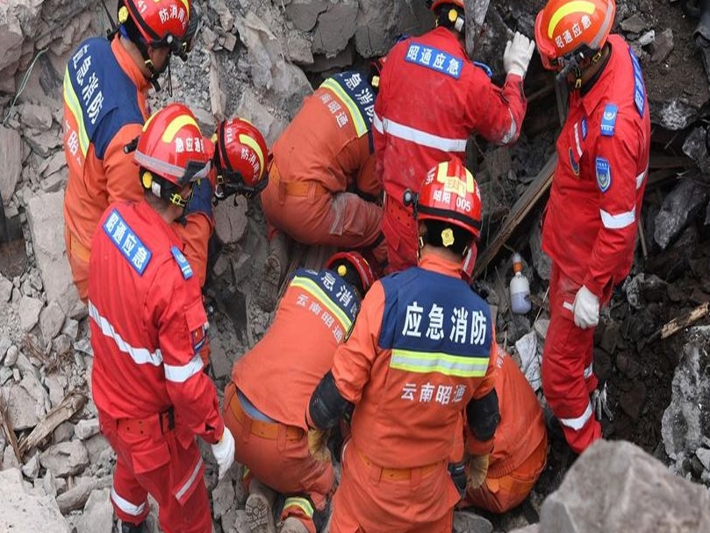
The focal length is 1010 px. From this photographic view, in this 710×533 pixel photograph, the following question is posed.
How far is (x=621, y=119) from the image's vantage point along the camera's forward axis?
195 inches

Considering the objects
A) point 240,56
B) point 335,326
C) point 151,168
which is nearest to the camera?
point 151,168

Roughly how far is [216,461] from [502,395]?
161 centimetres

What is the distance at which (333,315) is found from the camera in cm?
556

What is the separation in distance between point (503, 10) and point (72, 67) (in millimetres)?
2778

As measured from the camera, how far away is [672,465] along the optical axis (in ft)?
17.8

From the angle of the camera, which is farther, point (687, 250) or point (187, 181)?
point (687, 250)

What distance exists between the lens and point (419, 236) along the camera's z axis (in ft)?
14.1

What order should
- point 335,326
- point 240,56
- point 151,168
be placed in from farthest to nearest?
1. point 240,56
2. point 335,326
3. point 151,168

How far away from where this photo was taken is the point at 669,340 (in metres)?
5.89

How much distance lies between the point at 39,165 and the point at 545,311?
3357mm

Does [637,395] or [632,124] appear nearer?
[632,124]

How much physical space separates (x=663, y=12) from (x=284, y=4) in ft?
8.06

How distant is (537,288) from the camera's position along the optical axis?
6.82m

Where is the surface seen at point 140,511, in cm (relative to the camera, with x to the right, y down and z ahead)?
(-111, 127, 529)

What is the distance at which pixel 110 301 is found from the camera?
4522mm

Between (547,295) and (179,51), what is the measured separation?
290 cm

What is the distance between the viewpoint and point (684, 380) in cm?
555

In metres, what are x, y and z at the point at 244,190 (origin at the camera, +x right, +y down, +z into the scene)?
(-0.62, -0.42, 5.66)

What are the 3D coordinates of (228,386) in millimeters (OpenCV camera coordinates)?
(-701, 666, 5648)

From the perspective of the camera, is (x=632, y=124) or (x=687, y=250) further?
(x=687, y=250)

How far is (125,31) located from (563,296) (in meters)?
2.76

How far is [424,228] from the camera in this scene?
4.24 meters
